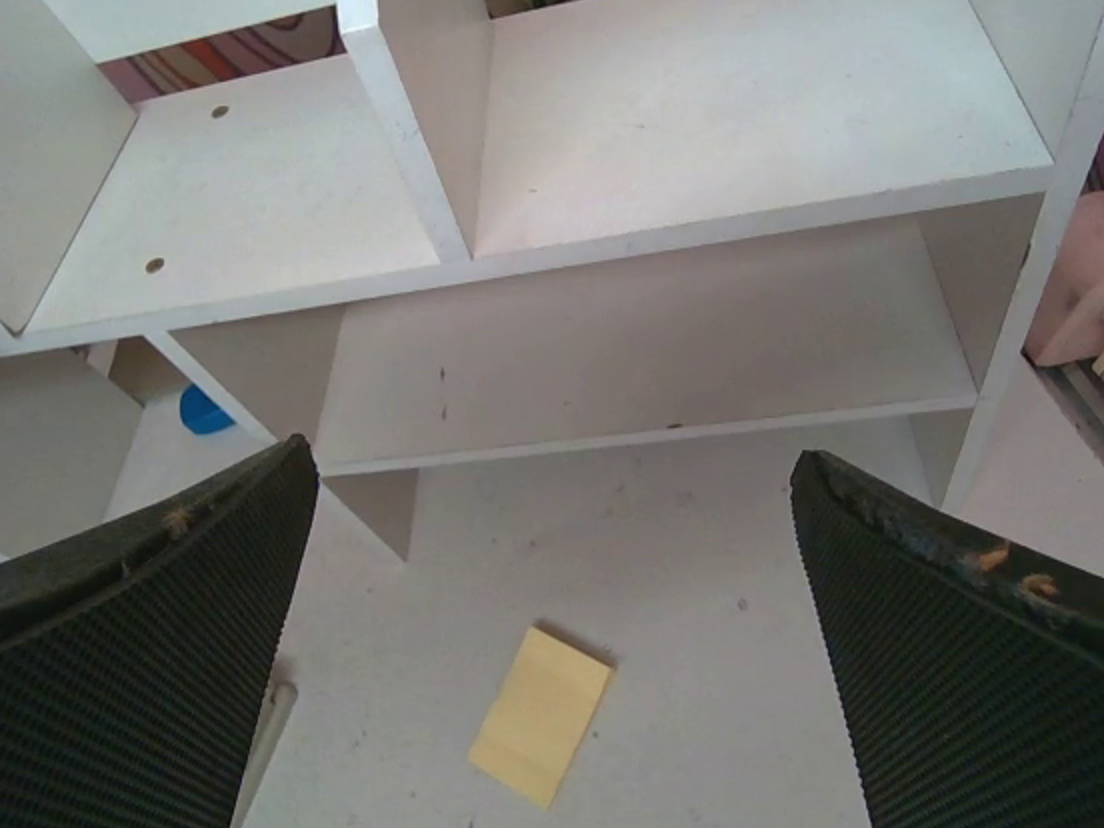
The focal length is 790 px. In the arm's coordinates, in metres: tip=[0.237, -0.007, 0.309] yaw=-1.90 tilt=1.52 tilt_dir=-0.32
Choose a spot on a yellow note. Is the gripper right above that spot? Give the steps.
Yellow note: at (553, 691)
Going straight down, the gripper lands at: (711, 768)
Offset right in the picture: about -0.079 m
Offset up in the picture: about 0.040 m
Picture right, in the arm's axes = (cos(yaw), sin(yaw)) = (cos(-1.90), sin(-1.90)) = (-0.323, -0.946)
Picture up, in the arm's axes = (-sin(yaw), cos(yaw)) = (0.946, -0.323)
Move = offset right * picture right + offset up * picture up = -0.079 * (-0.323, -0.946) + 0.040 * (0.946, -0.323) = (0.063, 0.062) m
Target = tip + move = (0.237, -0.007) + (0.063, 0.062) = (0.300, 0.055) m
Length of the move = sqrt(0.063^2 + 0.062^2) = 0.088 m
Lined up (within 0.02 m)? 0.088 >= 0.02, so no
